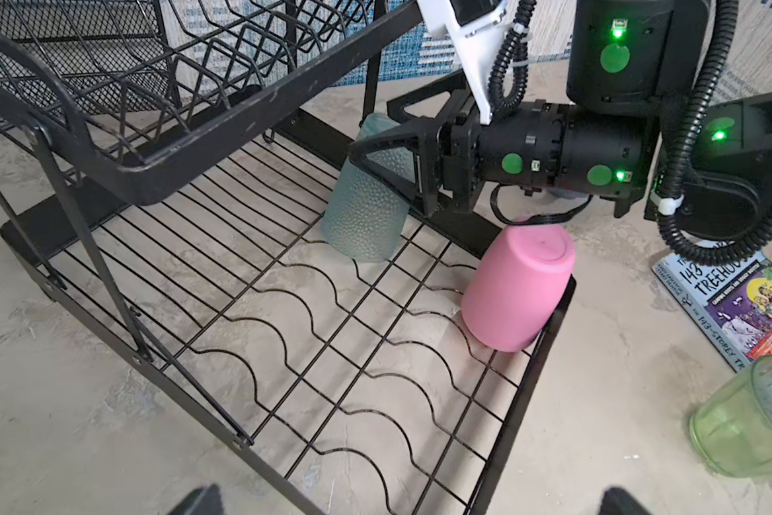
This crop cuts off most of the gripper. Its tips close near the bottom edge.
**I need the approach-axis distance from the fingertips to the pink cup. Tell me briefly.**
The pink cup is 9.7 inches ahead.

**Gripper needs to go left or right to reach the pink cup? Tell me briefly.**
My answer: right.

